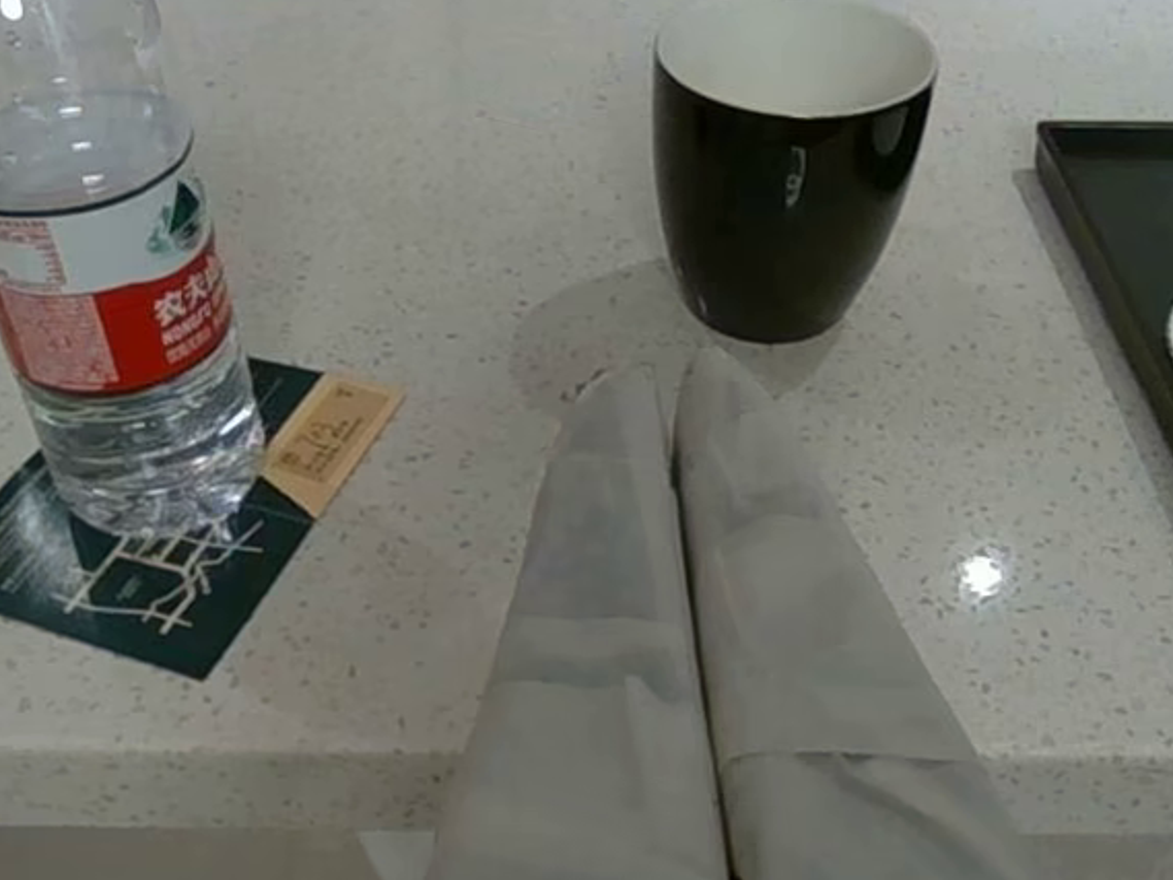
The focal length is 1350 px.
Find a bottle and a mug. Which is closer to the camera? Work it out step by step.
Bottle: at (52, 120), depth: about 30.9 cm
Mug: at (794, 75), depth: about 47.0 cm
Comparison: 30.9 < 47.0
Closer: bottle
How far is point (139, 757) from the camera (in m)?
0.348
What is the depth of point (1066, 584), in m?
0.390
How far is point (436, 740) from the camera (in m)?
0.349
